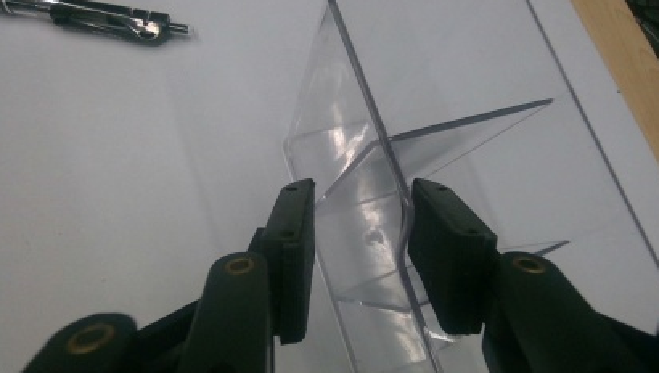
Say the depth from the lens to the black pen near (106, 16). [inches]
6.8

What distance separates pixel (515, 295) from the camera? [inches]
2.5

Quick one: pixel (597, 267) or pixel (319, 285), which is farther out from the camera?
pixel (597, 267)

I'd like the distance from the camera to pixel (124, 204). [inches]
6.2

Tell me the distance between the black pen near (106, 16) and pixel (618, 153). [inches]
13.0

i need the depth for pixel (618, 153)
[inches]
9.7

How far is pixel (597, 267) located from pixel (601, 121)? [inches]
4.2

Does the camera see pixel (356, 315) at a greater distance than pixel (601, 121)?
no

